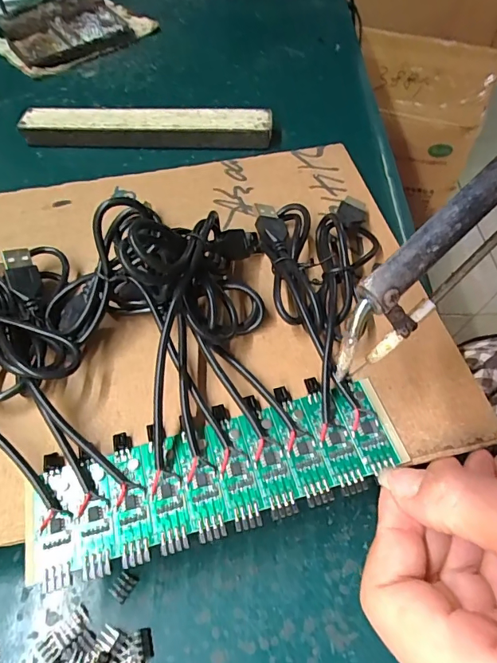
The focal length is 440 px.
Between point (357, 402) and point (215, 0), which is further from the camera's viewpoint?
point (215, 0)

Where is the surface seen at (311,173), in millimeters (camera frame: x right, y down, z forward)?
(40, -99, 277)

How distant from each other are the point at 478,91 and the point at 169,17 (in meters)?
0.81

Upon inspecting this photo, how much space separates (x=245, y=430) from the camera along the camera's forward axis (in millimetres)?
177

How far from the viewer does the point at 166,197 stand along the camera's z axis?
0.884ft

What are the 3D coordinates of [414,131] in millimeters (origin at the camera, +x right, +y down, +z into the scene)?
(413, -496, 1101)

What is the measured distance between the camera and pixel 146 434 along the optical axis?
7.01 inches

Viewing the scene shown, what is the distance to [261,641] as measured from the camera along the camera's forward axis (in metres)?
0.17

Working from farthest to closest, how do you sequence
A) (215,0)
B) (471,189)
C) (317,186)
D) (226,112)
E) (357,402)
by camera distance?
(215,0), (226,112), (317,186), (357,402), (471,189)

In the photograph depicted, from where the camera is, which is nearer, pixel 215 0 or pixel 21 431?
pixel 21 431

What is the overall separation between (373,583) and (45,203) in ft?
0.85

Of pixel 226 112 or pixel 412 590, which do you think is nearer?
pixel 412 590

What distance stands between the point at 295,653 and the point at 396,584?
2.21 inches

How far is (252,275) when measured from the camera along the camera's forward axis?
0.750 ft

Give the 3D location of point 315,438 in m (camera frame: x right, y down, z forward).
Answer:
(0.026, 0.042, 0.173)

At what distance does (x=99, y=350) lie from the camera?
205 mm

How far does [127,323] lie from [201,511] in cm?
9.5

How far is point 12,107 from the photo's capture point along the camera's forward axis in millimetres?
404

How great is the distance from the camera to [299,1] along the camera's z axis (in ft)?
1.62

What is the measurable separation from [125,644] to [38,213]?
8.88 inches

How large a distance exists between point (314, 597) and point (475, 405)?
0.328 ft

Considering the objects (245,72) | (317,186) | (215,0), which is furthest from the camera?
(215,0)

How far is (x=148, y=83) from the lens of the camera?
42.0cm
